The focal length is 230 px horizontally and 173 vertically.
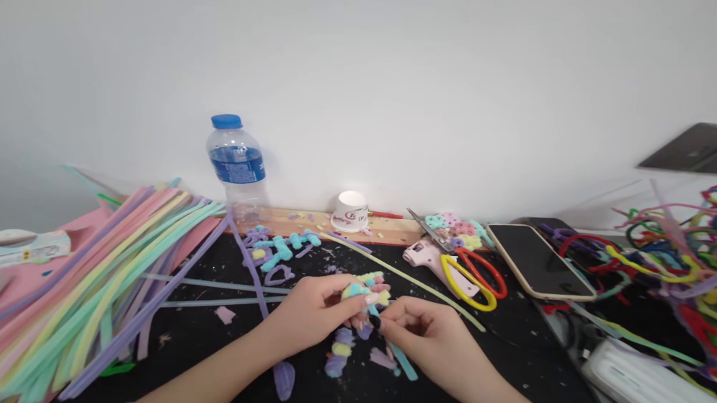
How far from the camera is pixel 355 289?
0.245 metres

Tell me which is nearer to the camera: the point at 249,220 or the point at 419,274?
the point at 419,274

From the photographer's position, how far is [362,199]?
0.383 m

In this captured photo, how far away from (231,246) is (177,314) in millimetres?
117

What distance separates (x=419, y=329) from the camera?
246 millimetres

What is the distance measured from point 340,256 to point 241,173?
0.702 ft

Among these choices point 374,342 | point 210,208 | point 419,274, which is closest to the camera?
point 374,342

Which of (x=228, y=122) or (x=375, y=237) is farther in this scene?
(x=375, y=237)

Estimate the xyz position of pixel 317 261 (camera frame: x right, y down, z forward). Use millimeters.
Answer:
(-60, 118, 343)

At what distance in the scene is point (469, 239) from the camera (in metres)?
0.393

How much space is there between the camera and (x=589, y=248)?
1.216ft

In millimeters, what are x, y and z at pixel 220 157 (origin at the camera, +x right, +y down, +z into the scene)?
(-197, -84, 318)

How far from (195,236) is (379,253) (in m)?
0.290

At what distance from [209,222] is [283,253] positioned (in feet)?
0.527

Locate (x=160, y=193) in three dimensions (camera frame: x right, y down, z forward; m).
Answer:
(-0.316, -0.017, 0.359)

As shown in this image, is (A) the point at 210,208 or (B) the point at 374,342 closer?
(B) the point at 374,342

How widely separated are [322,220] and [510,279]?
1.068ft

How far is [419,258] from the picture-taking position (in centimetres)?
34.7

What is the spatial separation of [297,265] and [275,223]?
0.118 m

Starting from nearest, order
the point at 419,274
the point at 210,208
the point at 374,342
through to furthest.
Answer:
the point at 374,342 → the point at 419,274 → the point at 210,208

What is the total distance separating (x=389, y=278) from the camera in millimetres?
335

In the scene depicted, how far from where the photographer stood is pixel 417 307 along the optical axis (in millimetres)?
232

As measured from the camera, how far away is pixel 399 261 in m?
0.362
